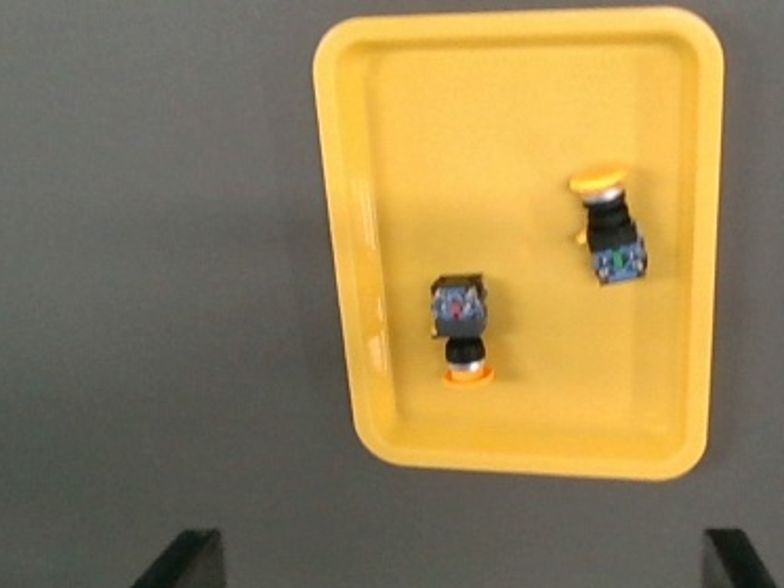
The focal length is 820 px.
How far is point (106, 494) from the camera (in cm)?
73.2
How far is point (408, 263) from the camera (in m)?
0.604
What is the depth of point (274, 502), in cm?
70.2
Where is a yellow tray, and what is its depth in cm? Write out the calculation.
Position in the image: (461, 120)
Edge pixels: (518, 13), (518, 471)
Apparent size = 471 − 13 = 458 px
True size ≈ 33.6 cm
Depth = focal length × true size ÷ apparent size = 820 × 33.6 ÷ 458 = 60.2 cm
